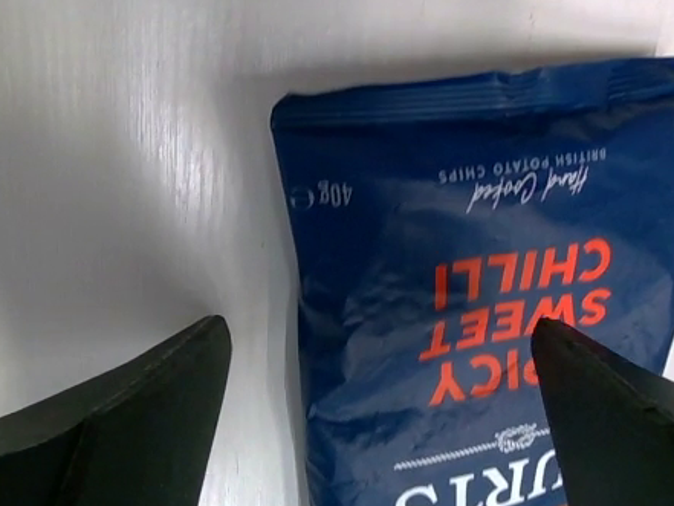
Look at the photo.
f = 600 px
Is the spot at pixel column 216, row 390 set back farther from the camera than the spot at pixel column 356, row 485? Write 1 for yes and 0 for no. 0
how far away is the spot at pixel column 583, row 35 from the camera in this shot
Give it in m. 0.17 m
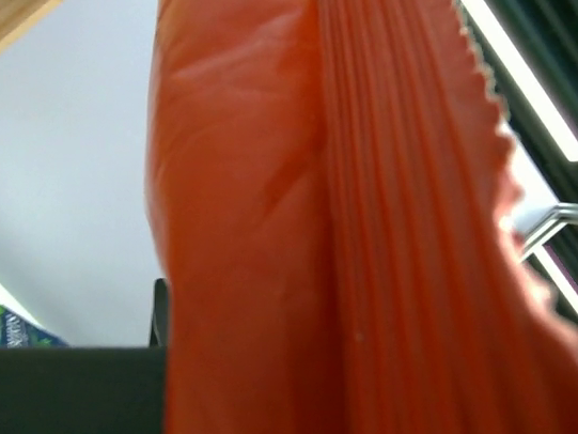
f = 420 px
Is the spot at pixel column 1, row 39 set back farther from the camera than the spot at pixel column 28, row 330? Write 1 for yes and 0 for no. 0
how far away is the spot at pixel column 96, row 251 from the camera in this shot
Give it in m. 0.80 m
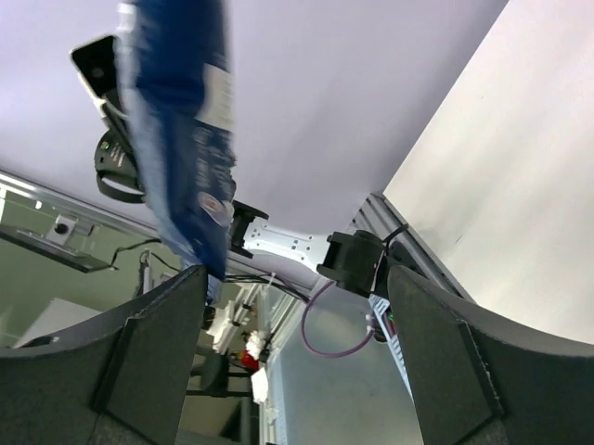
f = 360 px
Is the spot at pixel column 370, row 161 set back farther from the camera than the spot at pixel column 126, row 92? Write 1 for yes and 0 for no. 1
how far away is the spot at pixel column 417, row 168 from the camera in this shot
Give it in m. 0.70 m
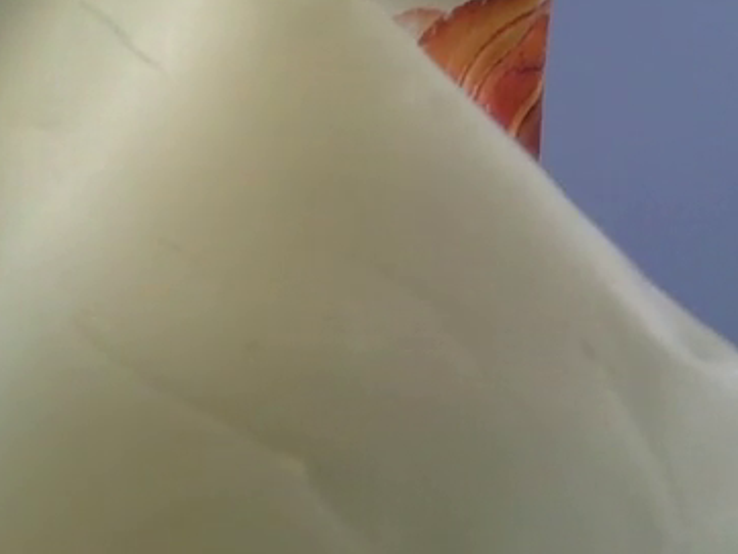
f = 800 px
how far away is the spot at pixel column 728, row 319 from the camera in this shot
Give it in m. 0.74 m
